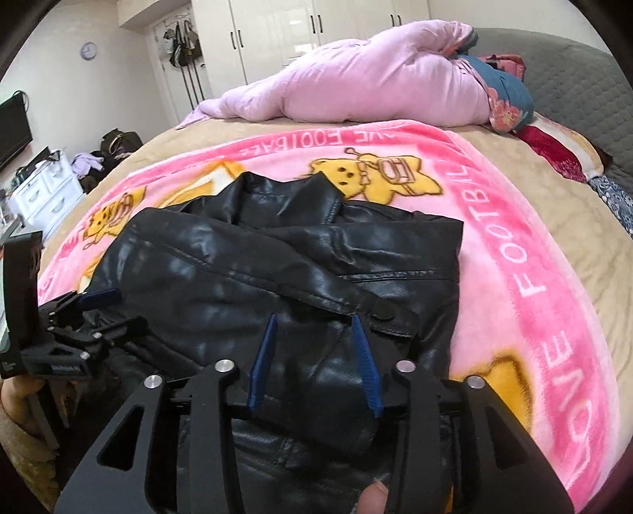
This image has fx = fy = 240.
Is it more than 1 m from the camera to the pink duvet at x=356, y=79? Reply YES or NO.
NO.
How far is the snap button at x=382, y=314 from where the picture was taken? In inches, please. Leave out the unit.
5.7
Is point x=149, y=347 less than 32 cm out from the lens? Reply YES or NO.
YES.
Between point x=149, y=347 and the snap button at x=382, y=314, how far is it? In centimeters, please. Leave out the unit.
19.4
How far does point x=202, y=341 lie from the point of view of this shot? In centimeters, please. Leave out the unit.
16.7
